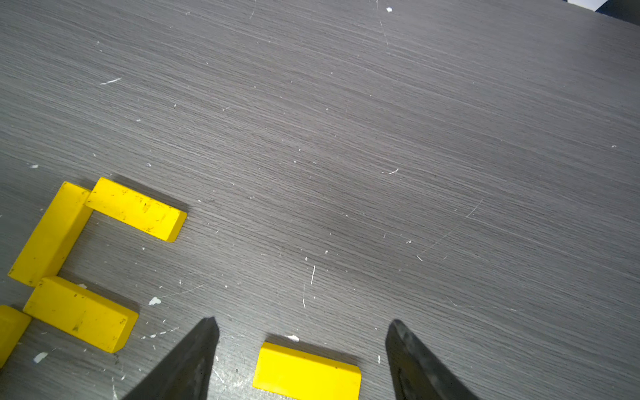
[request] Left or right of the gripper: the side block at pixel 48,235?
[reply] left
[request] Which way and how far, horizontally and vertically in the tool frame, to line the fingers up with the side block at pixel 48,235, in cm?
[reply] left 25.1 cm, down 3.4 cm
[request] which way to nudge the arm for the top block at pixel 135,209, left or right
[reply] left
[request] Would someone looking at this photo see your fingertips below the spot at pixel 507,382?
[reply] no
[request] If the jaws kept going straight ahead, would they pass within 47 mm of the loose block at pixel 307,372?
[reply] no
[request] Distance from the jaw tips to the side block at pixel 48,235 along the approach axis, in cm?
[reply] around 11.1 cm
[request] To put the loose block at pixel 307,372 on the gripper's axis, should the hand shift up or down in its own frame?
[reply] down
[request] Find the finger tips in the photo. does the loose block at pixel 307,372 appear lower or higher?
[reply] lower
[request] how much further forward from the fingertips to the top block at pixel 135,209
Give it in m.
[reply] around 0.129 m
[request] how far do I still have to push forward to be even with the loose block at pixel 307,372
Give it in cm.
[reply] around 4.6 cm
